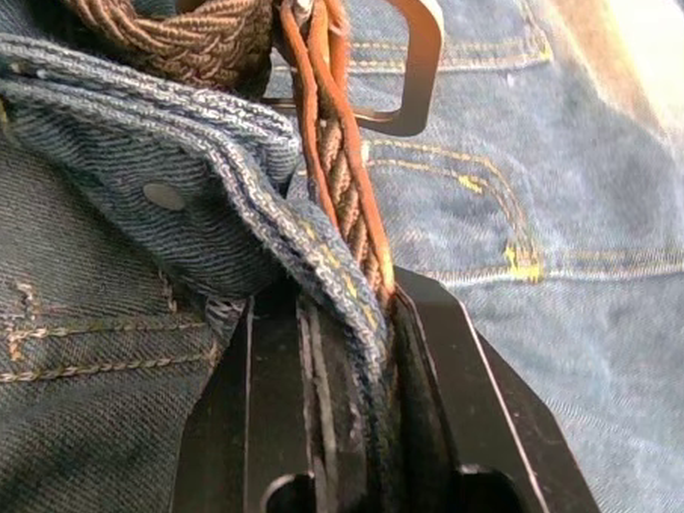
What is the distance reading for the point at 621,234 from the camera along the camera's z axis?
0.231 m

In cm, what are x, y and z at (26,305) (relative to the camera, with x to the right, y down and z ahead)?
(-5.3, 0.8, 9.7)

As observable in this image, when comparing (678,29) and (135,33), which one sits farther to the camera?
(678,29)

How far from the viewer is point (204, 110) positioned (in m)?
0.072

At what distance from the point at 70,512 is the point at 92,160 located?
5.4cm

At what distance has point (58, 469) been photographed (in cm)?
9.0

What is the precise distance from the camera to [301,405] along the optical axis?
2.41 inches

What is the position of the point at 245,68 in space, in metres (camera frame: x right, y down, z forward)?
(-0.015, -0.030, 0.095)

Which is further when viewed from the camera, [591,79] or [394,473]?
[591,79]

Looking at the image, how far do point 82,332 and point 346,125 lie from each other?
0.058 m

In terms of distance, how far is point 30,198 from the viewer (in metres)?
0.102

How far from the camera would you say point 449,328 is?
70 millimetres

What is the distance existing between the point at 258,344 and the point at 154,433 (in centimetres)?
4.7

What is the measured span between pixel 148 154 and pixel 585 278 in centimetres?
17.2

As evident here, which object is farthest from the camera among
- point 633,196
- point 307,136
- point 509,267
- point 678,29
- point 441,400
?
point 678,29

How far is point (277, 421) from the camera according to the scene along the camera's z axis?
60 millimetres

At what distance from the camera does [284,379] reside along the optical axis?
2.50 inches

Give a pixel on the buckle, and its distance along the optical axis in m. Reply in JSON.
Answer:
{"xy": [423, 46], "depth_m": 0.103}
